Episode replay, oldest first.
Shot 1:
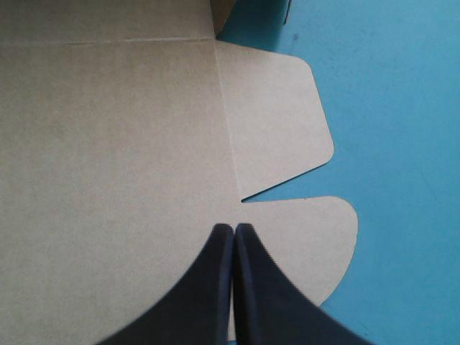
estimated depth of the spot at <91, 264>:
27 cm
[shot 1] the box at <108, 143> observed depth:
31 cm
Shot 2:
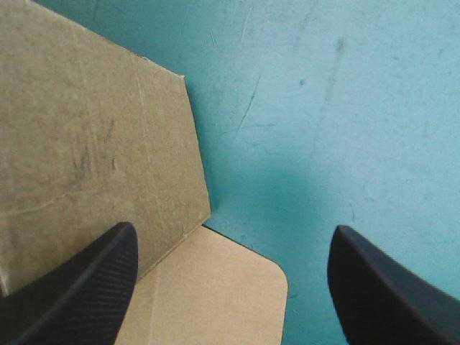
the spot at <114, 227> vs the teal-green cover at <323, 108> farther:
The teal-green cover at <323, 108>
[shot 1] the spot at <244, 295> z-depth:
8 cm
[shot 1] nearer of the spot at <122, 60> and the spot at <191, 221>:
The spot at <191, 221>
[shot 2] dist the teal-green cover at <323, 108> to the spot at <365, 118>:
3 cm
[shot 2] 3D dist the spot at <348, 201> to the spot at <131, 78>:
17 cm
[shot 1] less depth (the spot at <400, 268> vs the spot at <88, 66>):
The spot at <400, 268>
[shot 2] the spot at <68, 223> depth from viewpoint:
11 cm
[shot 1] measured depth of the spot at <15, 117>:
31 cm
